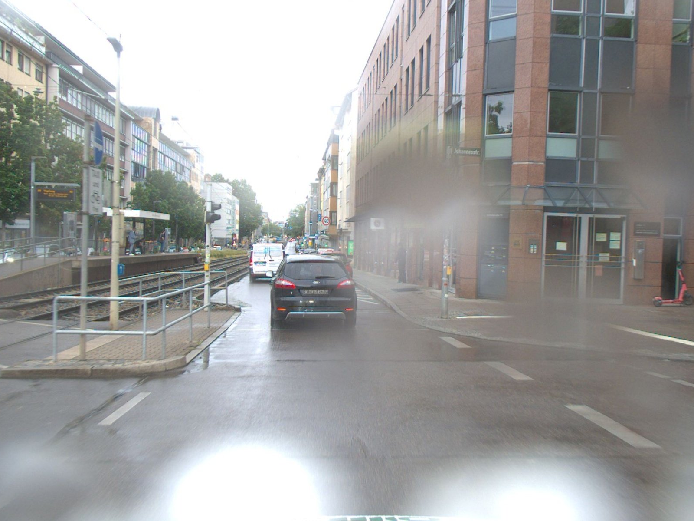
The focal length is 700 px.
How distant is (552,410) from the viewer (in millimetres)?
7051

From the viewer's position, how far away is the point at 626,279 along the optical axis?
2031cm

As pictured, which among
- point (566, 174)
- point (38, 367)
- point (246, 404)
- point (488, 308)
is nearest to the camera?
point (246, 404)

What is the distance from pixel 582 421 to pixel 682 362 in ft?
14.2

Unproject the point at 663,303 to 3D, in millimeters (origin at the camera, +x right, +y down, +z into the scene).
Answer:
(8925, 1151, 19736)

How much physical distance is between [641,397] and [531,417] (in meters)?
1.51

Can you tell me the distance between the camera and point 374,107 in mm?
47361

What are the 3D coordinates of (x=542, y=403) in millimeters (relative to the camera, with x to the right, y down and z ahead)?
(2043, 1424, 7312)

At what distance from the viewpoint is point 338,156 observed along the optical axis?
262ft

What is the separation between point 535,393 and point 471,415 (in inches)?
54.4

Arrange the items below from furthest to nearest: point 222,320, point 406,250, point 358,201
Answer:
point 358,201 > point 406,250 > point 222,320

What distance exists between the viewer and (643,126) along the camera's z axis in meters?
20.1

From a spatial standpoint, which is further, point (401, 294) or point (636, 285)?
point (401, 294)

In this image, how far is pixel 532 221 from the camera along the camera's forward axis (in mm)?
19935

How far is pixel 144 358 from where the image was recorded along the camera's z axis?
921 cm

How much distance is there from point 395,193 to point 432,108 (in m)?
9.62

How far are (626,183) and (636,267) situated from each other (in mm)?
2327

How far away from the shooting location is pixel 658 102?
2005 centimetres

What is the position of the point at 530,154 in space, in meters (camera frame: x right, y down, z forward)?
(5.22, -2.86, 19.87)

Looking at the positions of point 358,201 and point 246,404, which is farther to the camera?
point 358,201

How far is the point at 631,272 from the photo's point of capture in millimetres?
20181

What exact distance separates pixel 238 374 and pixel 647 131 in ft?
51.4

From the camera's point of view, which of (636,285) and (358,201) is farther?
(358,201)
